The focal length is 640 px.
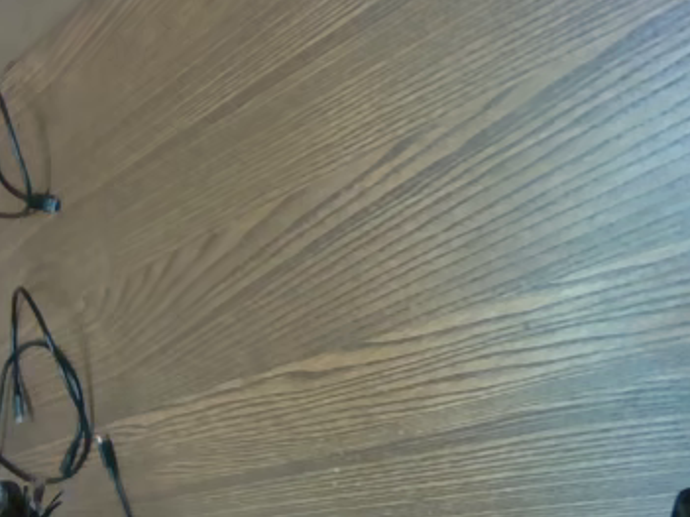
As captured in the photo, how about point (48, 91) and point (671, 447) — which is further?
point (48, 91)

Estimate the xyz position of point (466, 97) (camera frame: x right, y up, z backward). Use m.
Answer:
(0.077, 0.101, -0.404)

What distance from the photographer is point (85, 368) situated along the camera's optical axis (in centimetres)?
61.9

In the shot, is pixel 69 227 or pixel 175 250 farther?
pixel 69 227

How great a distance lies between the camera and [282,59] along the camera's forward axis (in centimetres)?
48.1

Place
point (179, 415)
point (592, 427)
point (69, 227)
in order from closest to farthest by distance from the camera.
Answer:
1. point (592, 427)
2. point (179, 415)
3. point (69, 227)

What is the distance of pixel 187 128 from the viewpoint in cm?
53.4

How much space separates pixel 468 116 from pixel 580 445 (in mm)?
212

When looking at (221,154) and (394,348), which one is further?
(221,154)

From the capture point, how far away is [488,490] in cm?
40.2

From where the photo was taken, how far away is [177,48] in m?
0.54

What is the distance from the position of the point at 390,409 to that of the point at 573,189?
0.623 ft

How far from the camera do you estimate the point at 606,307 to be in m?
0.36

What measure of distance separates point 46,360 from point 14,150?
0.720ft

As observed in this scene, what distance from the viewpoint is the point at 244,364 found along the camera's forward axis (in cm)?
50.9

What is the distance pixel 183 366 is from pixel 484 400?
0.883 feet

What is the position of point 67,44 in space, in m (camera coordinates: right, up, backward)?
(-0.261, 0.202, -0.615)

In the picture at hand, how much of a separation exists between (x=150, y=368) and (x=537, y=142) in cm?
38.2

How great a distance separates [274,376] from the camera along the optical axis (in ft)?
1.62

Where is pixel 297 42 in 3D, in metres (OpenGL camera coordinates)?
(-0.034, 0.157, -0.472)

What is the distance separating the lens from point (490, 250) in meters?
0.40

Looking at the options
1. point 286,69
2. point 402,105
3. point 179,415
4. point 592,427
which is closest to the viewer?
point 592,427

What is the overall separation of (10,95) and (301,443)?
475 mm
